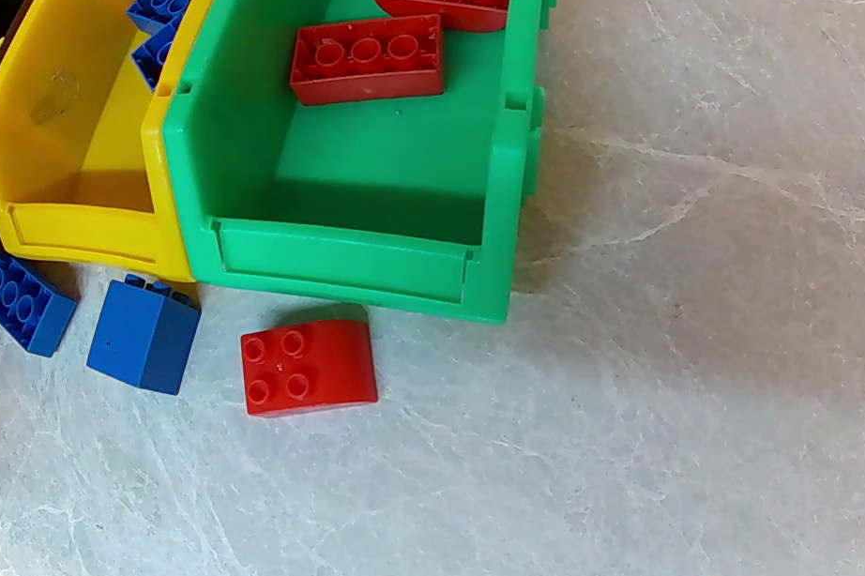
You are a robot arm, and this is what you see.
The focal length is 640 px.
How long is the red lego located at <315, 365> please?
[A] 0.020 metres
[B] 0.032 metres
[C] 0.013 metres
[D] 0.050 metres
D
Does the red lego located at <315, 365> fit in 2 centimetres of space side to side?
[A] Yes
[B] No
B
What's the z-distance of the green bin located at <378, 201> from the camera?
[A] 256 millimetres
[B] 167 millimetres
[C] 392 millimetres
A
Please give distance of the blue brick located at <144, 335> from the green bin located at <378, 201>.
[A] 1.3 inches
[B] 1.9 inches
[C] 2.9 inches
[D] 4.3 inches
D
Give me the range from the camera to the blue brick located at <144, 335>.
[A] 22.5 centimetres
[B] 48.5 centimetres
A
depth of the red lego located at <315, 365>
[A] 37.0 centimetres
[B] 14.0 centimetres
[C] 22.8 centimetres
C
